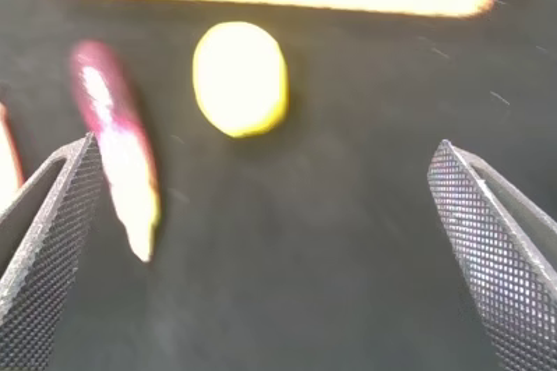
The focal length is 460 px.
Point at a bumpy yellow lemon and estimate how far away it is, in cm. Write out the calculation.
Position in the image: (239, 59)
Edge pixels: (240, 23), (240, 135)
Size in pixels = 135 − 23 = 112 px
True size ≈ 8.0 cm
Depth = focal length × true size ÷ size in pixels = 460 × 8.0 ÷ 112 = 32.9 cm
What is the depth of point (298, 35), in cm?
37.1
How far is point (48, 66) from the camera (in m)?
0.39
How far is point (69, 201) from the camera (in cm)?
10.5
